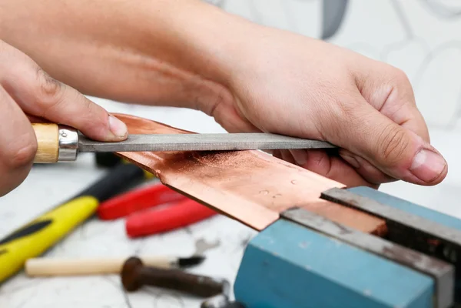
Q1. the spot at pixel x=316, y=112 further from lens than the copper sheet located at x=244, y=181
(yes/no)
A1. yes

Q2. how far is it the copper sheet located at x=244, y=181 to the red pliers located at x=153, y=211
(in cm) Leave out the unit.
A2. 18.2

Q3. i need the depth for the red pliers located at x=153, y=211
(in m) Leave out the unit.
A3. 0.556

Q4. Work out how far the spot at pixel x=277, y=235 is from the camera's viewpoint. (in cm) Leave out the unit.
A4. 33.4

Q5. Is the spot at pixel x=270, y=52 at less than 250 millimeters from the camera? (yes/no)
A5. no

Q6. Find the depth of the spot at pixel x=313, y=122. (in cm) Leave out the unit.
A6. 46.1

